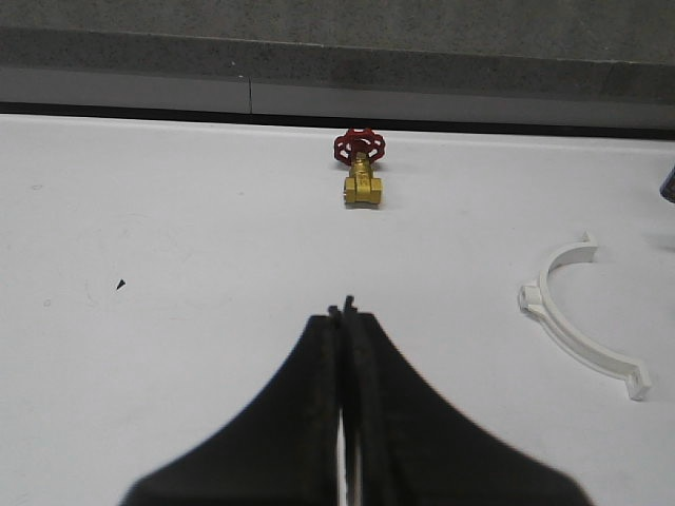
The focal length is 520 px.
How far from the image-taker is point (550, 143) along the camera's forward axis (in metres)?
0.59

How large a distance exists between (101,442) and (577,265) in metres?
0.40

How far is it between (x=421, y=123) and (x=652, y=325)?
31.0cm

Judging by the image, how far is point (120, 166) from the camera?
0.51m

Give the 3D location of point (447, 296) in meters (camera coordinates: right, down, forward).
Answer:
(0.089, 0.055, 0.424)

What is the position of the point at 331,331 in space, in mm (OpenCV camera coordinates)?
(-1, 22, 114)

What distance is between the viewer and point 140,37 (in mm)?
505

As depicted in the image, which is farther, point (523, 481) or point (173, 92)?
point (173, 92)

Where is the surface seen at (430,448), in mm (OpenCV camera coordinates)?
(12, 29, 68)

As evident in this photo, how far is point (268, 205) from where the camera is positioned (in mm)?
487

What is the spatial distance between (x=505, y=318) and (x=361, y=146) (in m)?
0.21

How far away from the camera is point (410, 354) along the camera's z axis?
38.3 cm

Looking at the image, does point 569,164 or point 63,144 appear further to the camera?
point 569,164

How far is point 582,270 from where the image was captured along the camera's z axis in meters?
0.46

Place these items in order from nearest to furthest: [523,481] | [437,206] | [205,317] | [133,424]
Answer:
[523,481], [133,424], [205,317], [437,206]

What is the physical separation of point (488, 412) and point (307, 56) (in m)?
0.37

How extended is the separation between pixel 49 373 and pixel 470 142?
0.46 m

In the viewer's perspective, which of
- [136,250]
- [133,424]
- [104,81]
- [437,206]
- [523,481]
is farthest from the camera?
[104,81]

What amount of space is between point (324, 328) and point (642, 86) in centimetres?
58.7

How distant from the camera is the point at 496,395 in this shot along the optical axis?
1.191 ft

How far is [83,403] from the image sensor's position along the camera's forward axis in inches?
13.31

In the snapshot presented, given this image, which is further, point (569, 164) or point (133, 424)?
point (569, 164)

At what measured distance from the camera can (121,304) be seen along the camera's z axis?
0.40 m
